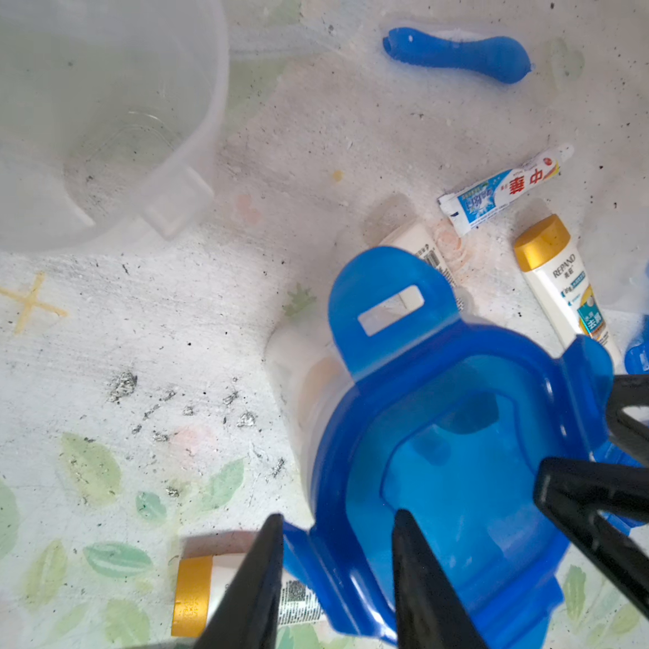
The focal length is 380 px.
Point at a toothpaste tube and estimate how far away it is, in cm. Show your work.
Position in the image: (471, 205)
Edges: (450, 217), (558, 146)
Size in pixels = sqrt((558 - 450)**2 + (217 - 146)**2) = 129 px
True size ~ 9.2 cm
Distance = focal length * true size / size in pixels = 380 * 9.2 / 129 = 27.1 cm
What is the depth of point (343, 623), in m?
0.10
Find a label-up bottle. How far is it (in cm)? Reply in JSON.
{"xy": [545, 249], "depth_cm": 25.5}
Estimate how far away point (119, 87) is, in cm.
18.8
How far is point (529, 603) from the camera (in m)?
0.13
